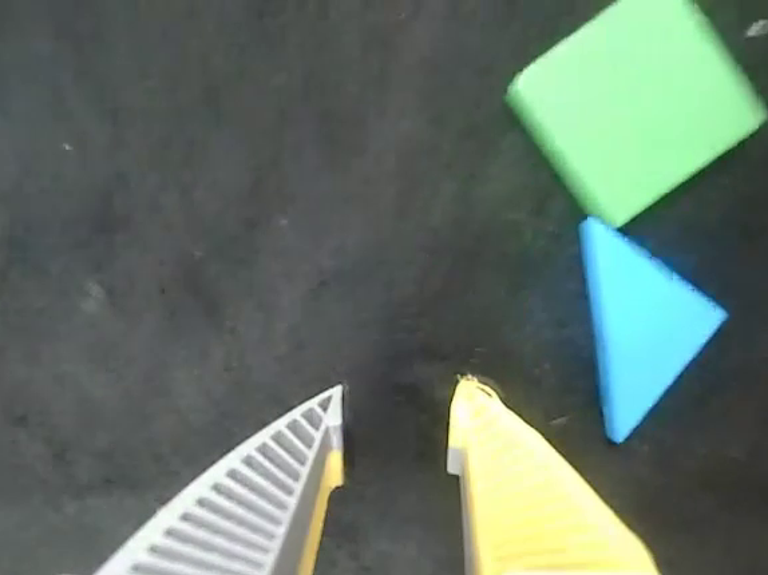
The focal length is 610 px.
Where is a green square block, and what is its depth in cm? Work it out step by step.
Pixel: (637, 100)
Edge pixels: (583, 26), (689, 176)
Size in the image = sqrt((689 - 583)**2 + (176 - 26)**2) = 184 px
Actual size ~ 3.4 cm
Distance from the camera = focal length * actual size / size in the image = 610 * 3.4 / 184 = 11.3 cm
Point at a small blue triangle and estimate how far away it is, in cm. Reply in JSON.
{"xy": [654, 321], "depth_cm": 12.1}
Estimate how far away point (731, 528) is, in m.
0.137
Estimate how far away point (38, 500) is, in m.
0.142
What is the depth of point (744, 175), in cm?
12.4
